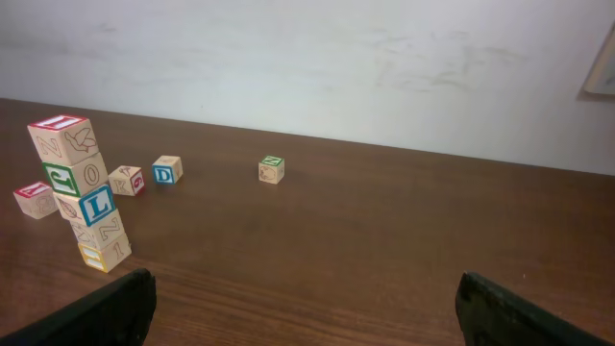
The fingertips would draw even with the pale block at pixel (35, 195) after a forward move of 10 in.
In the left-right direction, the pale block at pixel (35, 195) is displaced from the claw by 13 in left.
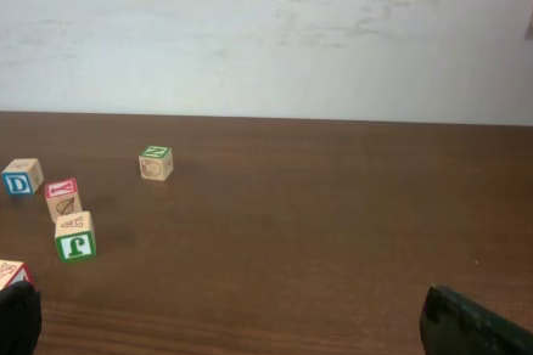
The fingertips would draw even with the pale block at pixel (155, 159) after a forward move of 14 in.
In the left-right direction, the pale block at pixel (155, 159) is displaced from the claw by 3 in left.
